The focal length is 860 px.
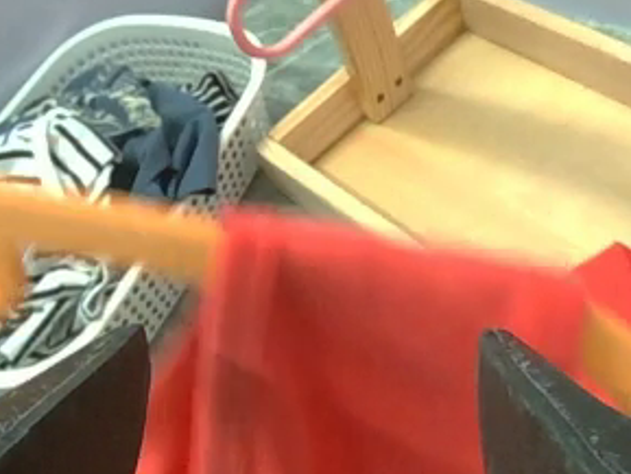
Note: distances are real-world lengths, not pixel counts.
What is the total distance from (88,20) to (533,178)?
1.493 ft

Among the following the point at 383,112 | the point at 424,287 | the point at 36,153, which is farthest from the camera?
the point at 383,112

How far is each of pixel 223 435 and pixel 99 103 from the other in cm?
54.8

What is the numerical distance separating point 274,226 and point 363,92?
56.2cm

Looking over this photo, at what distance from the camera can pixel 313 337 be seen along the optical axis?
160 millimetres

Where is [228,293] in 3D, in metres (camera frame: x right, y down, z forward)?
(-0.015, 0.010, 0.153)

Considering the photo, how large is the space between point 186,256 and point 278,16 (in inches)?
29.55

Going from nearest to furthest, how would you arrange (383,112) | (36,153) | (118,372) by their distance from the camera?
(118,372) < (36,153) < (383,112)

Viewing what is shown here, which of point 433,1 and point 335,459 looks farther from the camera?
point 433,1

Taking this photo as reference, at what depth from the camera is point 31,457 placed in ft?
0.32

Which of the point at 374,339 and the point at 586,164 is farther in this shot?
the point at 586,164

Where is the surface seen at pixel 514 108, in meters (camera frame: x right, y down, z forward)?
(0.160, -0.104, 0.688)

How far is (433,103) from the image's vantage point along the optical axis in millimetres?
719

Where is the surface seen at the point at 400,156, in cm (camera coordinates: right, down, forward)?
(6.9, -6.6, 69.6)

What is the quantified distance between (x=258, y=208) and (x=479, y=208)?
0.19 metres

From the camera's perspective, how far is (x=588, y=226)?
601 millimetres

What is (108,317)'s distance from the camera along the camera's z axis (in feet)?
1.94

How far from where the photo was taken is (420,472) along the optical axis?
0.17 m

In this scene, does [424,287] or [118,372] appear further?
[424,287]

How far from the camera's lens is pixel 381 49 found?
68.3 centimetres

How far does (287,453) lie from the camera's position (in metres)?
0.17

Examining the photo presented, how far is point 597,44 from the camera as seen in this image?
64.2 centimetres

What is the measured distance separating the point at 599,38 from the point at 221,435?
56.7 cm
